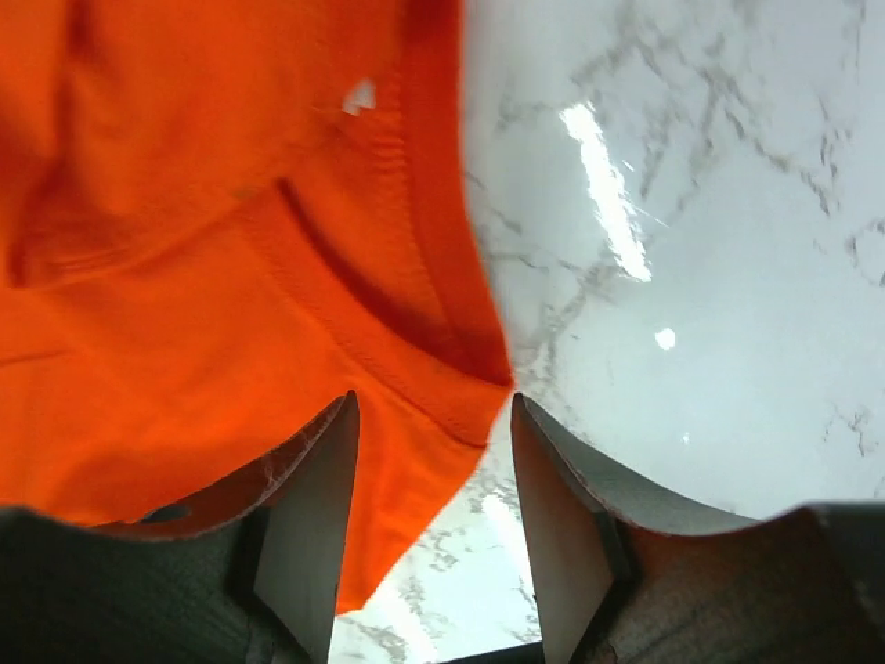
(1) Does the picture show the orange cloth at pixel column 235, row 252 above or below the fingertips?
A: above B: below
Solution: A
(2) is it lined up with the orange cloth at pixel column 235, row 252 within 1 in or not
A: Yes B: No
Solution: B
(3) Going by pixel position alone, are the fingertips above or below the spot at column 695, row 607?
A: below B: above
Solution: B
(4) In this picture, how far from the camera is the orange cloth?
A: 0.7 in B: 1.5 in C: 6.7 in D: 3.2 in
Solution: C
